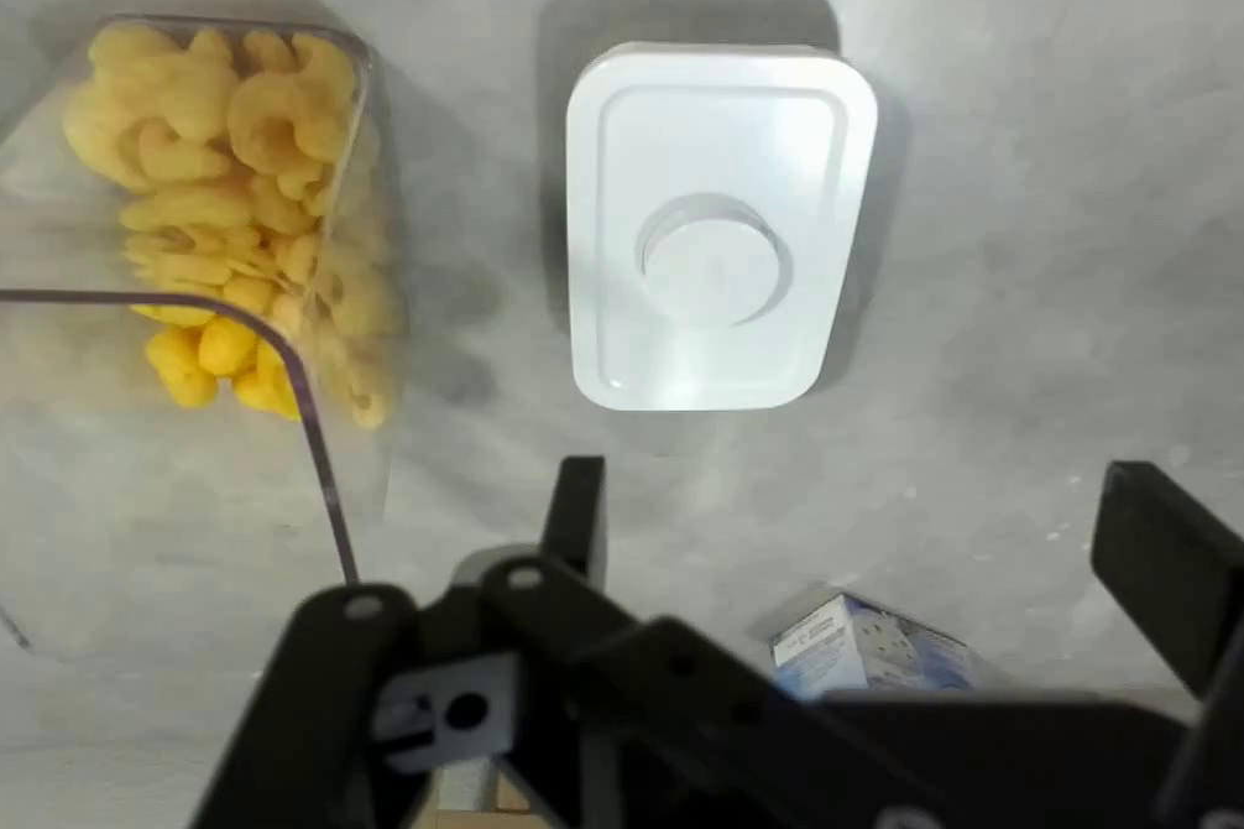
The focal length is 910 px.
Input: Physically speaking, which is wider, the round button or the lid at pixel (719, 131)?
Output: lid
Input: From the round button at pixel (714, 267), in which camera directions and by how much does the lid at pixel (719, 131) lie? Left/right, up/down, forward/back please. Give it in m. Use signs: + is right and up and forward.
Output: (0.001, 0.042, -0.028)
